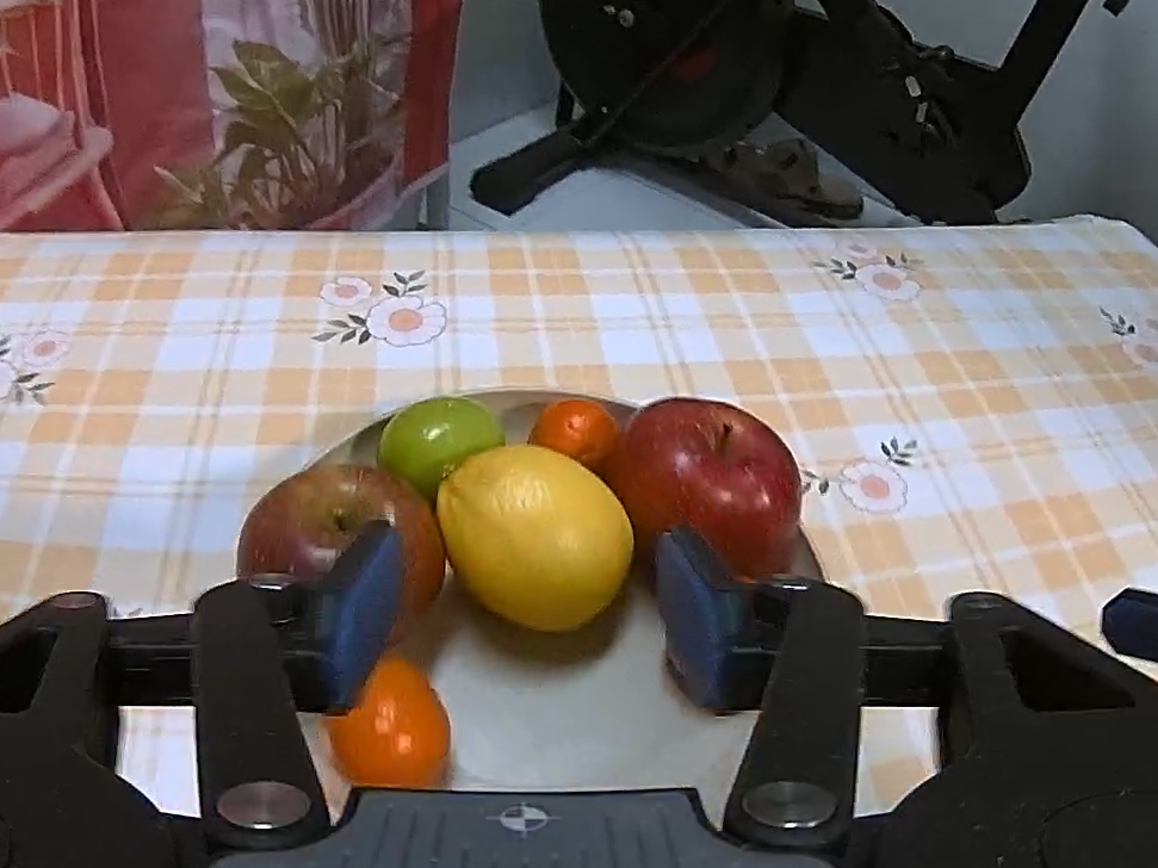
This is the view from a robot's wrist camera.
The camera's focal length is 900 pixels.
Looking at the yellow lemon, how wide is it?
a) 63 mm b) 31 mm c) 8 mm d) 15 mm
a)
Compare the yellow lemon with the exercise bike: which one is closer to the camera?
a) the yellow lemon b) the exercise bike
a)
